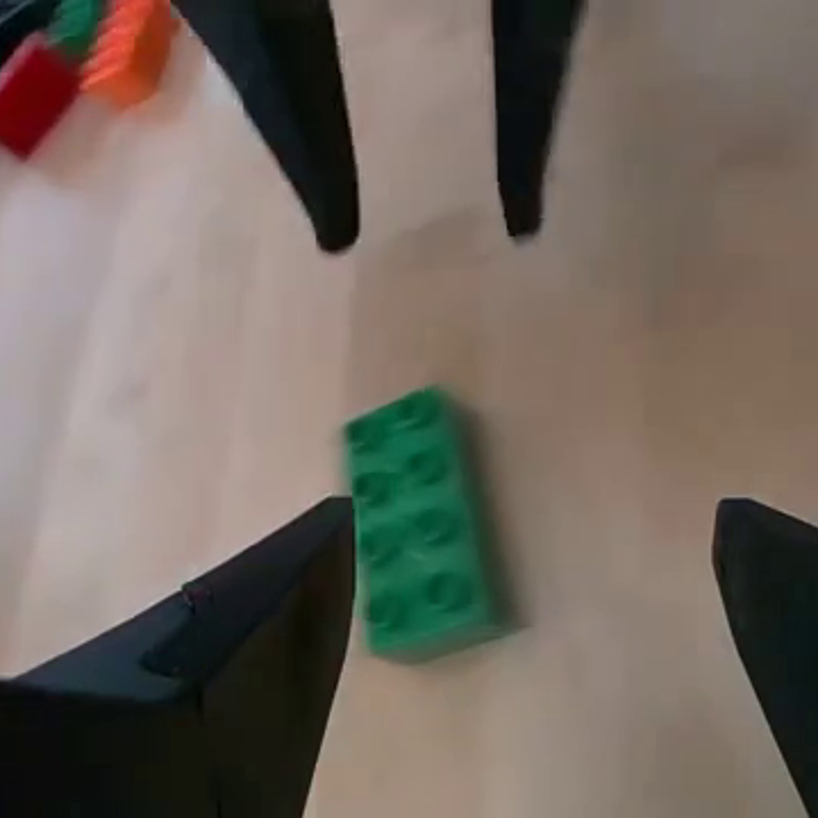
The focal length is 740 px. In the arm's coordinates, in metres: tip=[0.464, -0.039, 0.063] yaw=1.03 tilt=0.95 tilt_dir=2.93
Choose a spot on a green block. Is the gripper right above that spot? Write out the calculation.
Green block: at (428, 589)
Going straight down, the gripper lands at: (642, 641)
Offset right in the image: about -0.042 m
Offset up in the image: about 0.012 m
Image right, in the arm's axes = (cos(yaw), sin(yaw)) = (cos(1.03), sin(1.03)) = (0.515, 0.857)
Image up, in the arm's axes = (-sin(yaw), cos(yaw)) = (-0.857, 0.515)
Move = offset right * image right + offset up * image up = -0.042 * (0.515, 0.857) + 0.012 * (-0.857, 0.515) = (-0.032, -0.030) m
New position = tip + move = (0.464, -0.039) + (-0.032, -0.030) = (0.432, -0.069) m
Length of the move = sqrt((-0.032)^2 + (-0.030)^2) = 0.044 m
Lined up (within 0.02 m)? 0.044 >= 0.02, so no
